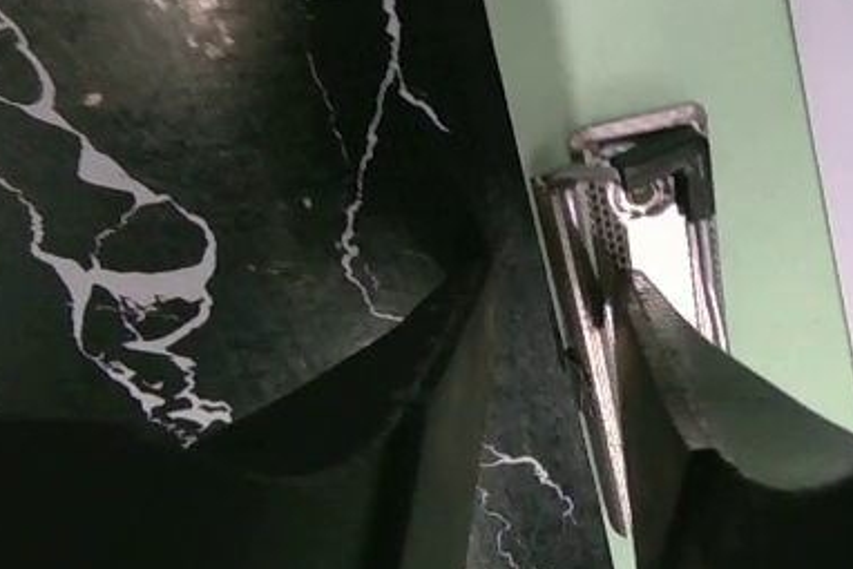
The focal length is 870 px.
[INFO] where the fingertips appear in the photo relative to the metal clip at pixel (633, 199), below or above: Below.
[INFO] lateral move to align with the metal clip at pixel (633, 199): Right 14 mm.
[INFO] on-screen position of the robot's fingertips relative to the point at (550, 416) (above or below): Above.
